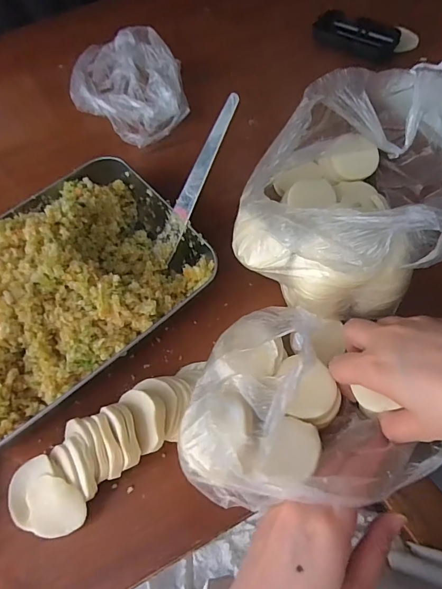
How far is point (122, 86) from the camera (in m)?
0.460
